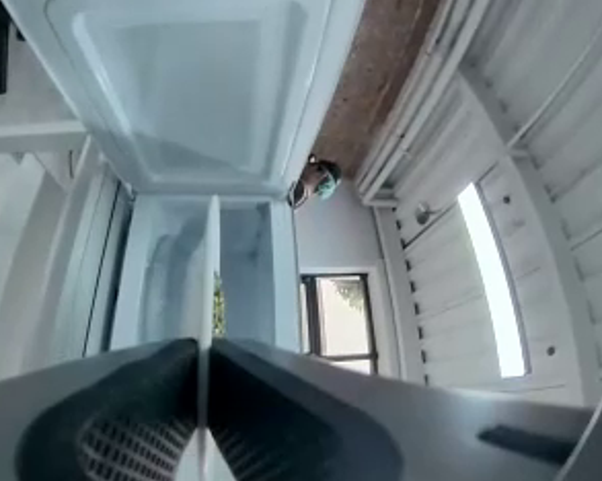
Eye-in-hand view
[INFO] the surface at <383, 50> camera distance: 7.1 feet
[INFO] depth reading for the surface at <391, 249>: 10.9 feet
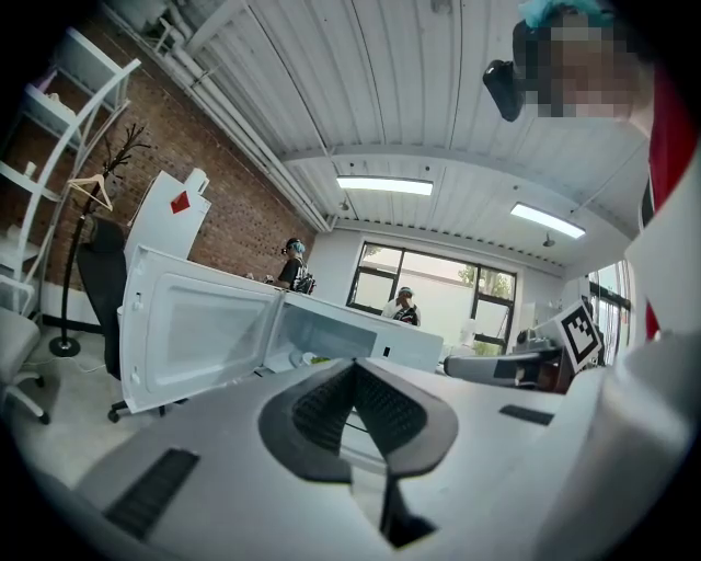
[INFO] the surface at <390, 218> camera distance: 9.6 feet
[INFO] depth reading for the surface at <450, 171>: 5.2 feet
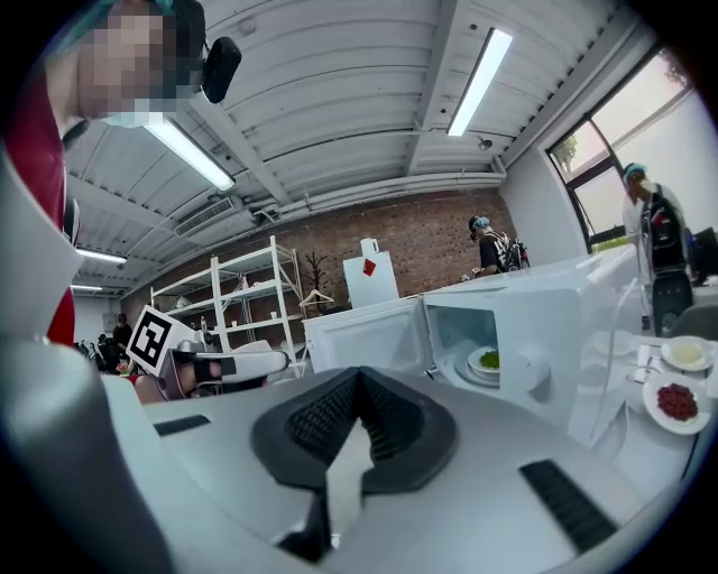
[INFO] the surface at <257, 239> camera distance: 8.2 feet
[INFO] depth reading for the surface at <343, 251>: 7.8 feet
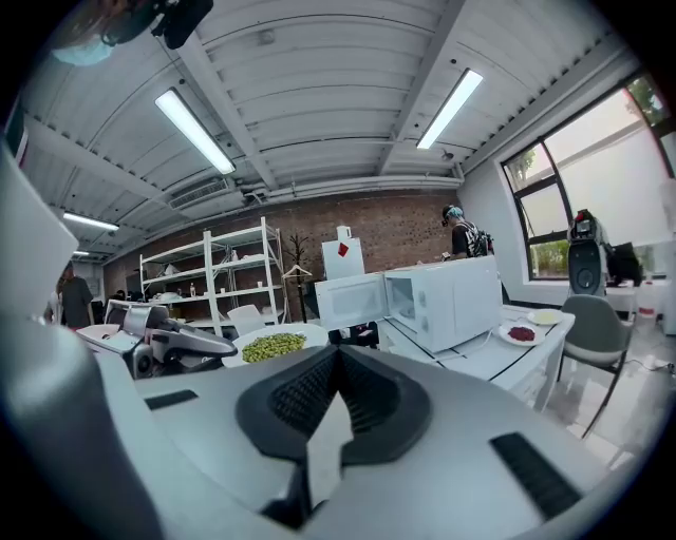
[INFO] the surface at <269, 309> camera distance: 7.2 feet
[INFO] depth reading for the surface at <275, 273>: 8.2 feet
